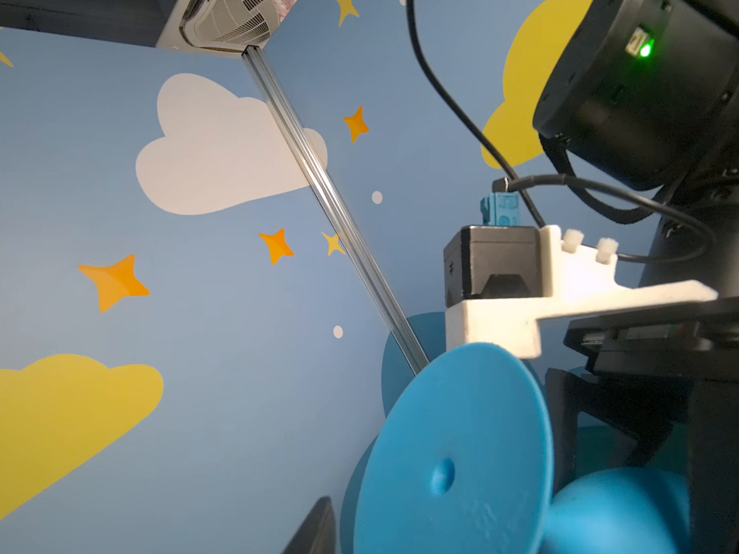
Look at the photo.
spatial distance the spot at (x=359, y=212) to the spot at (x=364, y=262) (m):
0.104
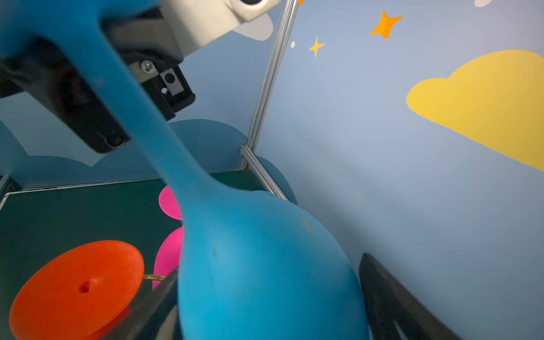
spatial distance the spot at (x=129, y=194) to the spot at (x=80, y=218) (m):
0.120
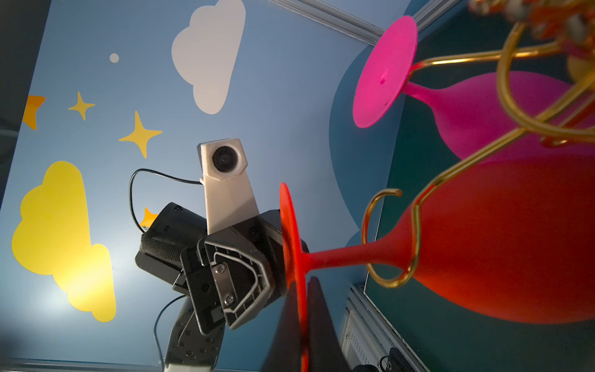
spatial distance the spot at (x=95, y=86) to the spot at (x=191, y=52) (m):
0.244
